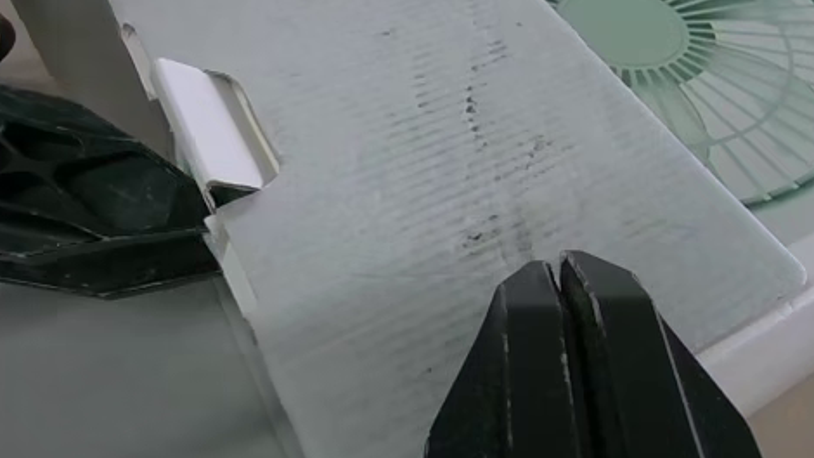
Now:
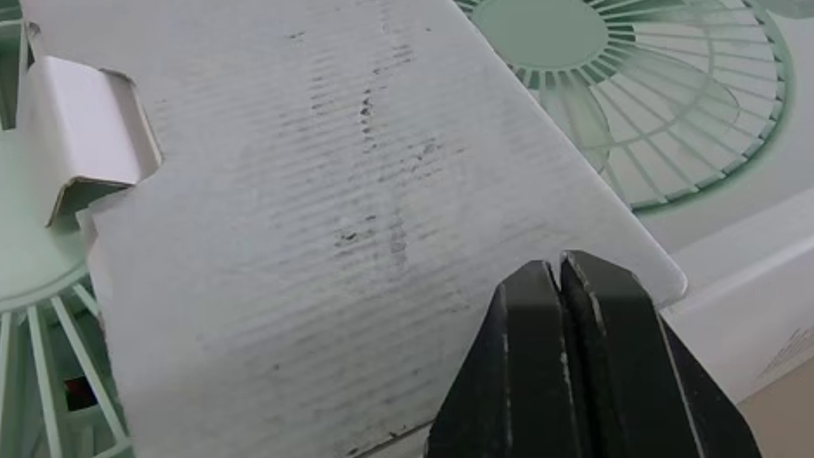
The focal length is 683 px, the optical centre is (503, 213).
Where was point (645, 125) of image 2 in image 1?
[738, 123]
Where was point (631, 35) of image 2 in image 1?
[710, 33]
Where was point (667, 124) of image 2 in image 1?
[759, 121]
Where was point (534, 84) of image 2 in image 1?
[627, 82]
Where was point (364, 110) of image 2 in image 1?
[469, 107]
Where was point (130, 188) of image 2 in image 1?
[256, 192]
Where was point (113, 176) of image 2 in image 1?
[240, 180]
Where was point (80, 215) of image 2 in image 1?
[210, 222]
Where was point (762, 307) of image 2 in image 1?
out of view
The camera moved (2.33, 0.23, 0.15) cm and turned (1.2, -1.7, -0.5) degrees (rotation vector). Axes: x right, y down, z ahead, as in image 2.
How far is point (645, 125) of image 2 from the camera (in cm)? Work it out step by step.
Same point in image 1: (738, 123)
Lens distortion: small
Corrected for the turn = (738, 123) rotated by (-1.2, 1.7, 0.5) degrees = (761, 139)
Shift in x = 761 - 645 = 116 px
Pixels from centre = 761 - 503 = 258 px
Depth = (focal length · move right - pixels from centre · move ahead) / shift = (683 · 2.33 - 258 · 0.15) / 116 = (1591.39 - 38.7) / 116 = 1552.69 / 116 = 13.4 cm
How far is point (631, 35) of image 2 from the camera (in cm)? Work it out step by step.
Same point in image 1: (710, 33)
Lens distortion: small
Corrected for the turn = (710, 33) rotated by (-1.2, 1.7, 0.5) degrees = (733, 48)
Shift in x = 733 - 631 = 102 px
Pixels from centre = 733 - 503 = 230 px
Depth = (focal length · move right - pixels from centre · move ahead) / shift = (683 · 2.33 - 230 · 0.15) / 102 = (1591.39 - 34.5) / 102 = 1556.89 / 102 = 15.3 cm
